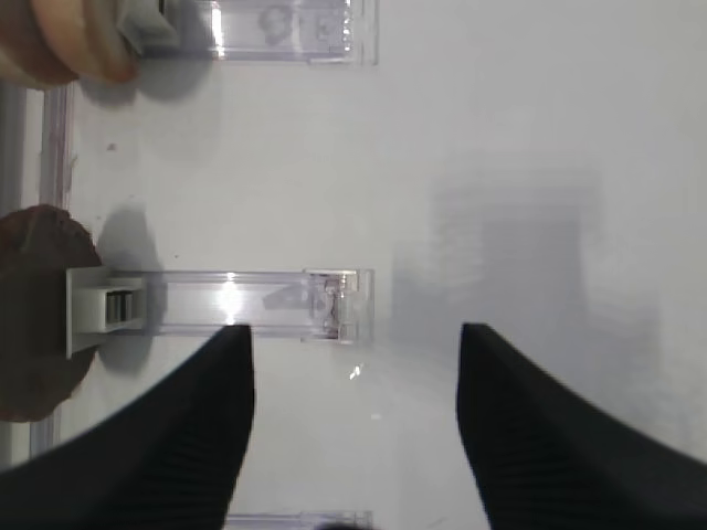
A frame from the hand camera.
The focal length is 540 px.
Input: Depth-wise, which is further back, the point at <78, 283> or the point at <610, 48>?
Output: the point at <610, 48>
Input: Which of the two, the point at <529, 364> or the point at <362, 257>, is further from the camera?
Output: the point at <362, 257>
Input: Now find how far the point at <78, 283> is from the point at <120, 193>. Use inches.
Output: 2.5 in
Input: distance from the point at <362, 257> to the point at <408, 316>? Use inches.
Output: 1.5 in
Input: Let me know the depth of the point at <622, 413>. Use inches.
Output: 11.0 in
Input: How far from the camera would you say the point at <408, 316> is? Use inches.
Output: 11.1 in
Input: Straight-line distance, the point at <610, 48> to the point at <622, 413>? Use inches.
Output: 7.5 in
